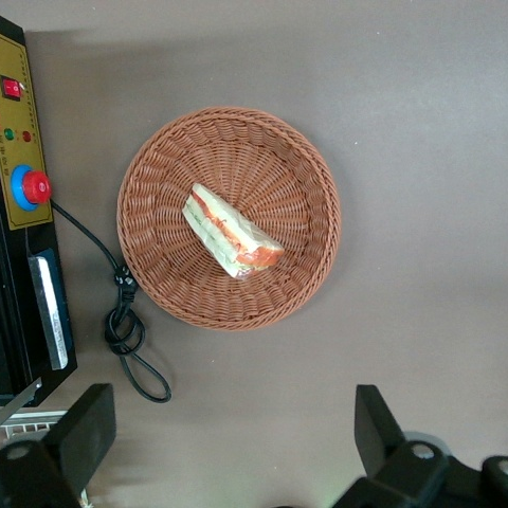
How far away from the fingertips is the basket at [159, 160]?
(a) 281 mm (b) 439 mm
b
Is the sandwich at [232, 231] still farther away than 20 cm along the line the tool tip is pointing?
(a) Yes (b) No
a
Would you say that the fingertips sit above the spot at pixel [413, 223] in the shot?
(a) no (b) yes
a
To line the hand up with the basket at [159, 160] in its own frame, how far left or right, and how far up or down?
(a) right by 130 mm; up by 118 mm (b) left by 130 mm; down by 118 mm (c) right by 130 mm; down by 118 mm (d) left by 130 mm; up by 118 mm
d
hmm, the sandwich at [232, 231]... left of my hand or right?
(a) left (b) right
a
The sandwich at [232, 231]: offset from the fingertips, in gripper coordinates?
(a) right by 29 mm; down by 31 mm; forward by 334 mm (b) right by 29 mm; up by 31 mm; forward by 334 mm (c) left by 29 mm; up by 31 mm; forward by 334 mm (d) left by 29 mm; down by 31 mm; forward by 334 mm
c
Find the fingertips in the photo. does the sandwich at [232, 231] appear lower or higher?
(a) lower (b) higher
b
